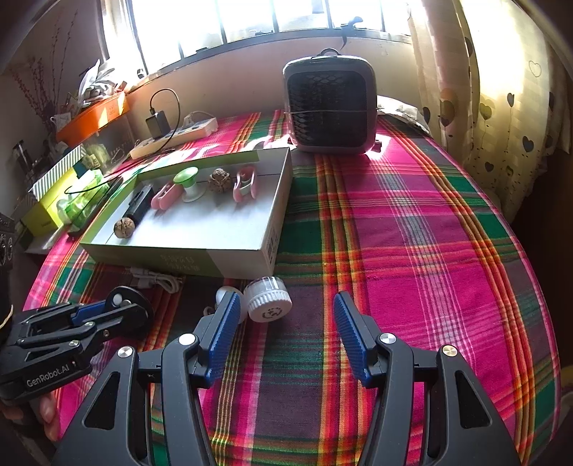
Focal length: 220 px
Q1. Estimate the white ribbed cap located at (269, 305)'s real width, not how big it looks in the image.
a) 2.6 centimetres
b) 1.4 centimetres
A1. a

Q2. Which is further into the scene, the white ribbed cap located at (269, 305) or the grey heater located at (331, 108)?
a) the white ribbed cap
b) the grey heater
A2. b

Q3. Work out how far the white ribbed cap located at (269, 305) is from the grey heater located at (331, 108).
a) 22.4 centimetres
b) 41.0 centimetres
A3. a

